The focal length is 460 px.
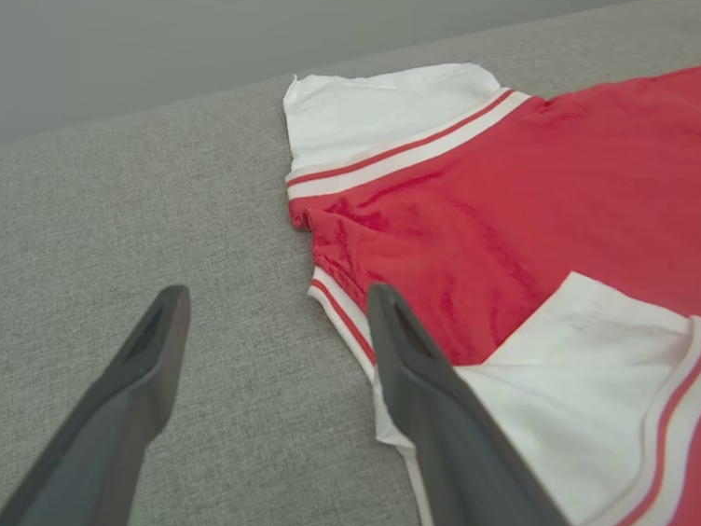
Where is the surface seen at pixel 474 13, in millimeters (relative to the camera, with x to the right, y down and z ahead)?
(152, -315, 610)

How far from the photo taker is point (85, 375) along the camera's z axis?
0.596 ft

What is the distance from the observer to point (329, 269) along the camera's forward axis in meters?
0.211

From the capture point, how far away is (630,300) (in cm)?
20.8

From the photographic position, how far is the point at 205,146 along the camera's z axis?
0.276 metres

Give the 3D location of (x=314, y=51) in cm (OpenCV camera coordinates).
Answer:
(-4.5, -26.1, 56.3)

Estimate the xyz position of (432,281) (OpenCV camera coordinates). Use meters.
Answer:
(0.036, 0.008, 0.216)

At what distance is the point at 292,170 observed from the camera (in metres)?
0.262

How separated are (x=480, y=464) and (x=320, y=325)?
14.3cm

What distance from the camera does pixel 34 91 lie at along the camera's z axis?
1.522 ft

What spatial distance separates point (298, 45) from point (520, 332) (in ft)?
1.558

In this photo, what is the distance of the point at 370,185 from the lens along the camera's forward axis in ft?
0.803

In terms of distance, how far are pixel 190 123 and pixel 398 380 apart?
0.883 ft

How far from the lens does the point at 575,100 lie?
0.293 m

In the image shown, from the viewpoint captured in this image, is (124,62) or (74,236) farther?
(124,62)

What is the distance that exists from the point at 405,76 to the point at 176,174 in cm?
17.1

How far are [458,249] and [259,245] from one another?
0.096 meters

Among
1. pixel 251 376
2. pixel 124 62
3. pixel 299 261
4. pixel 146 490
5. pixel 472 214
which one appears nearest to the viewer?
pixel 146 490

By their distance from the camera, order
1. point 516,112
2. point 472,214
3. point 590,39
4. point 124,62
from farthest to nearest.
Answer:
point 124,62 → point 590,39 → point 516,112 → point 472,214

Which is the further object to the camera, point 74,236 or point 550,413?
point 74,236

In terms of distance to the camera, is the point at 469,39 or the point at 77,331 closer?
the point at 77,331

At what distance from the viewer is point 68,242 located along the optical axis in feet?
0.734

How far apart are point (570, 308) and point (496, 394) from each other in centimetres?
5.3
